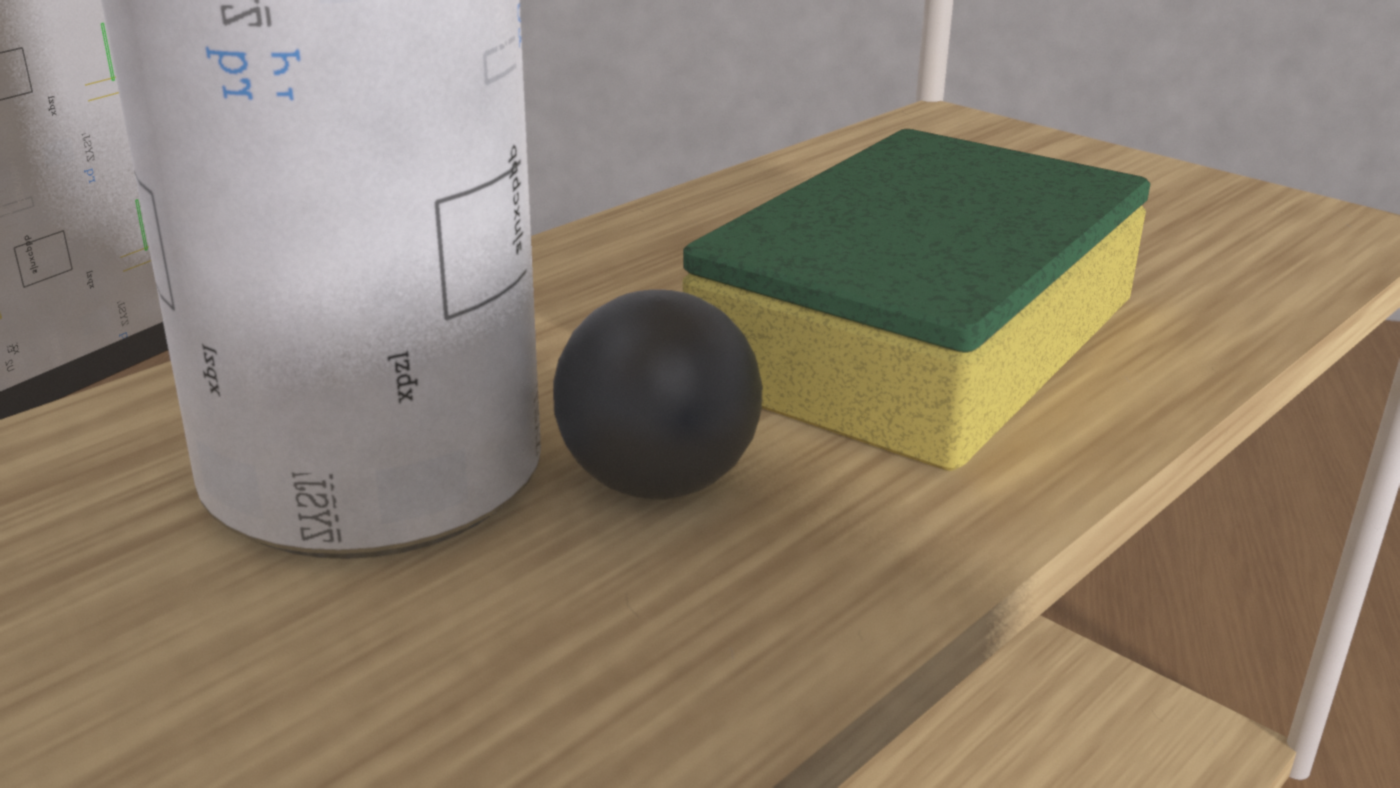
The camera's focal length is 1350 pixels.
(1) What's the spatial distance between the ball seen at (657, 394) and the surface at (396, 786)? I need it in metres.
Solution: In the real scene, the ball seen at (657, 394) and the surface at (396, 786) are separated by 0.079 metres, point to point.
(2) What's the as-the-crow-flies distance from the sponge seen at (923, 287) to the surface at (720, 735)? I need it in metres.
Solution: The sponge seen at (923, 287) and the surface at (720, 735) are 0.107 metres apart.
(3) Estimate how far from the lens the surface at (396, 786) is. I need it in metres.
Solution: The depth at the surface at (396, 786) is 0.194 metres.
